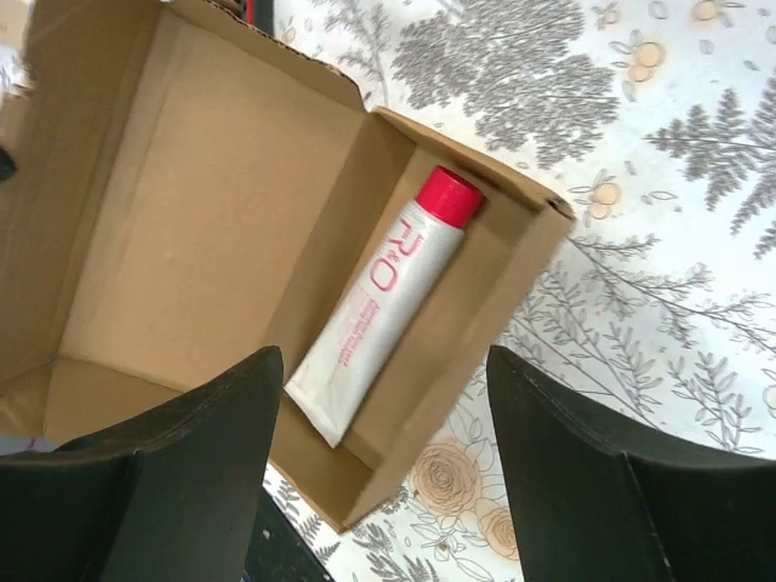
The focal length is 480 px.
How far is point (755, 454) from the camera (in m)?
0.189
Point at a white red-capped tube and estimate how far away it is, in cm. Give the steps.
Pixel: (381, 291)
Edge pixels: (309, 420), (454, 178)
Span in pixels = √((454 − 309)² + (420 − 178)²) = 282 px
True span ≈ 14.4 cm
Depth = focal length × true span ÷ span in pixels = 480 × 14.4 ÷ 282 = 24.5 cm
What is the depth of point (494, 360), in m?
0.142
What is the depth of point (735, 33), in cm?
18.7
